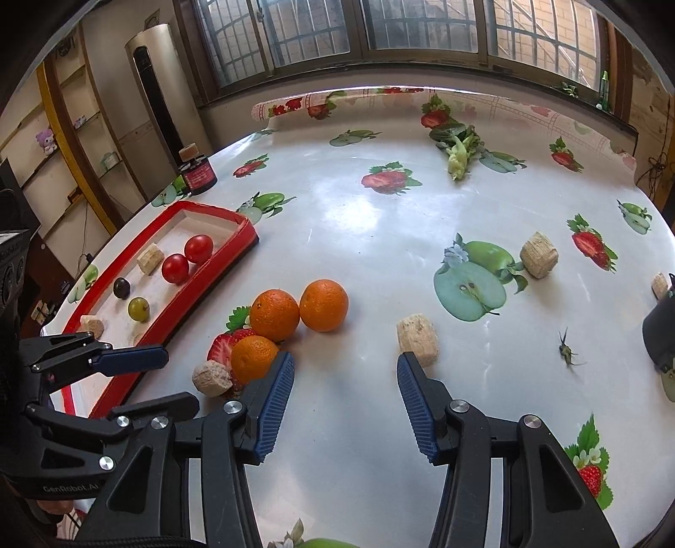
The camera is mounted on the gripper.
**If I'm looking through this camera, how far away is the spot at (x=480, y=353)?**
Roughly 151 mm from the viewpoint.

**How far into the scene is the dark jar near (x=198, y=174), counting from the camera?**
Roughly 366 mm.

**What's the range from the camera to the spot at (x=345, y=234)?**
Close to 243 mm.

**What's the z-distance of the spot at (x=256, y=205) from the camera?**
The spot at (x=256, y=205) sits about 311 mm away.

